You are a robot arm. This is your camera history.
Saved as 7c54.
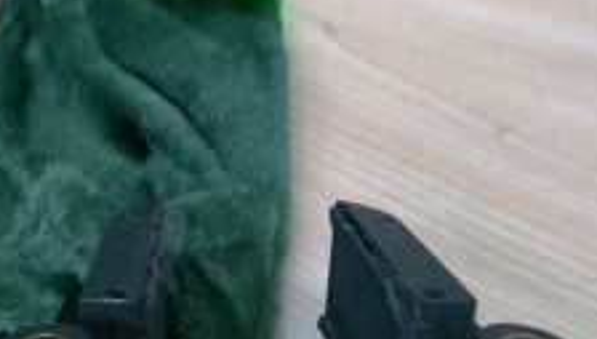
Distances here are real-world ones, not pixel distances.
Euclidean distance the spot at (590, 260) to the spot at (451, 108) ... 4.8 centimetres
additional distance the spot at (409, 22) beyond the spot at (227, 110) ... 4.6 centimetres
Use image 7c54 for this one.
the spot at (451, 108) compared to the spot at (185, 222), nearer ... the spot at (185, 222)
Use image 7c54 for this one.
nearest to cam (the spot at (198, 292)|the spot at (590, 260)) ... the spot at (198, 292)
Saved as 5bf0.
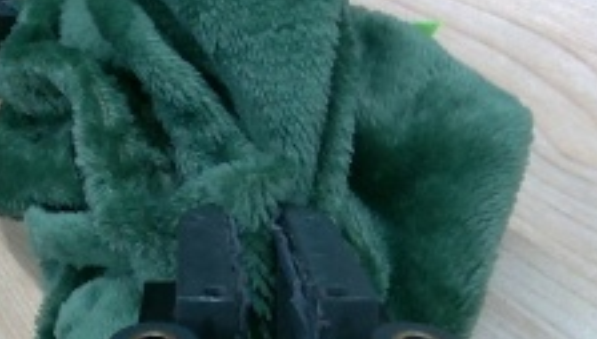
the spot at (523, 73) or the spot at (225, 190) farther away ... the spot at (523, 73)
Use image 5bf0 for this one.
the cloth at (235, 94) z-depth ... 10.3 centimetres
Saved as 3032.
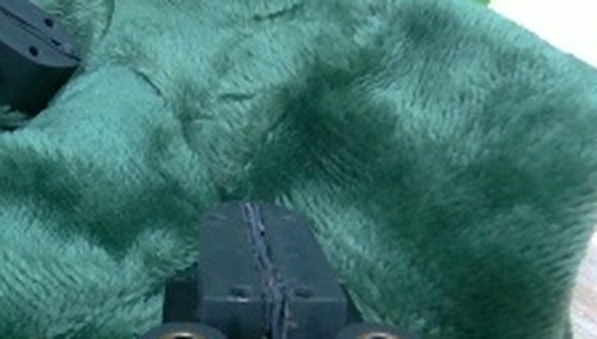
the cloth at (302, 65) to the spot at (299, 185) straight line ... 2.7 centimetres
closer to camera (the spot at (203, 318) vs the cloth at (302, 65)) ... the spot at (203, 318)
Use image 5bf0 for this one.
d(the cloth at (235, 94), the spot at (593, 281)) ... 10.3 centimetres
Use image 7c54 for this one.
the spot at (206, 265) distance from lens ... 8.9 centimetres
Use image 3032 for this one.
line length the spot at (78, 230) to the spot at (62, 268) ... 0.9 centimetres
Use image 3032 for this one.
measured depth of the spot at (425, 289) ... 10.6 centimetres
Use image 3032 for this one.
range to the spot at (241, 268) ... 8.2 centimetres
